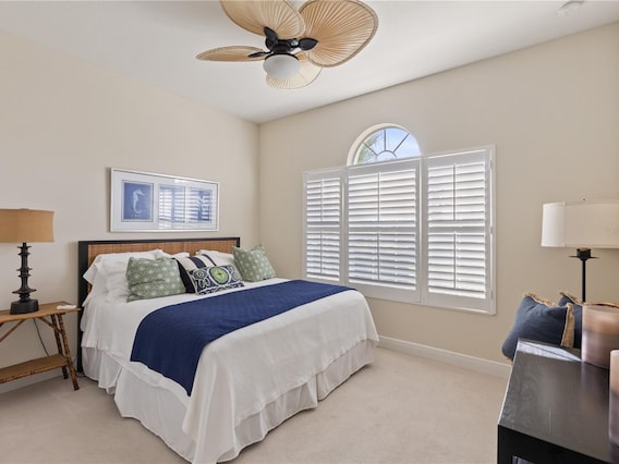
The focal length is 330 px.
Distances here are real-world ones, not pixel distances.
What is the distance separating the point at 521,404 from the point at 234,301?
2.00m

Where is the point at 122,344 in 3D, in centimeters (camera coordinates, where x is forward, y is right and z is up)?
(228, -134, -80)

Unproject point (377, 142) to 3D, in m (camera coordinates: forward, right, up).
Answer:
(3.81, 0.78, 1.04)

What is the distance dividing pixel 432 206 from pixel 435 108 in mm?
962

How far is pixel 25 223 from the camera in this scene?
2247 millimetres

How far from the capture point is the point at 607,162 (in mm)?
2508

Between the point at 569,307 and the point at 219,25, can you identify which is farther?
the point at 219,25

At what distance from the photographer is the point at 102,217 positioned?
3.06 meters

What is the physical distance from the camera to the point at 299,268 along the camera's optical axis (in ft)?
14.2

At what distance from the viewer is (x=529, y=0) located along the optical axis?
7.32 ft

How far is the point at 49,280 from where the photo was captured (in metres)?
2.70

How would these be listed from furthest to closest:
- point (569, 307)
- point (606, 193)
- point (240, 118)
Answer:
point (240, 118)
point (606, 193)
point (569, 307)

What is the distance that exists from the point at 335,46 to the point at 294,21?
0.38m

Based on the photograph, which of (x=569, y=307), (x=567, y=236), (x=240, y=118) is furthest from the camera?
(x=240, y=118)

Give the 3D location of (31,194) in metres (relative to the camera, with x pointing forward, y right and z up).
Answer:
(2.59, -2.29, 0.31)

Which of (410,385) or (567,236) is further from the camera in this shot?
(410,385)

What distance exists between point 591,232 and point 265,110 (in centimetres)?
348

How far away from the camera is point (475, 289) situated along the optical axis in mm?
3019

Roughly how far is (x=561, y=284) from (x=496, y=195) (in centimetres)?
87

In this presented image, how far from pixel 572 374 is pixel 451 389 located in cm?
172

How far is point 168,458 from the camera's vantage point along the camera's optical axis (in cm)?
181

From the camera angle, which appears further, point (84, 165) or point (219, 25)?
point (84, 165)

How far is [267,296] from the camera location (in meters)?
2.74
